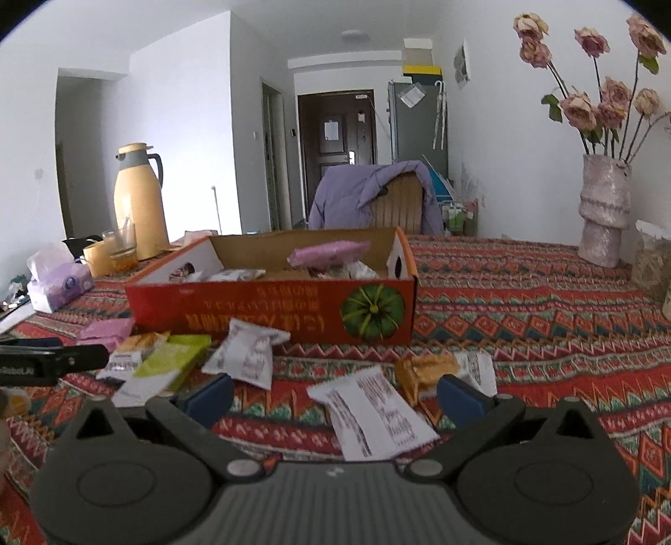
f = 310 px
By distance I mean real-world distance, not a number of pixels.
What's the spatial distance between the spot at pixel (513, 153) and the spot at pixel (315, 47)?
3.55 m
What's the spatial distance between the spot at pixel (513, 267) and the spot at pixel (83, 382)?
0.65 m
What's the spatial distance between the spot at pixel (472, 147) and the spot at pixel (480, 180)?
0.33 m
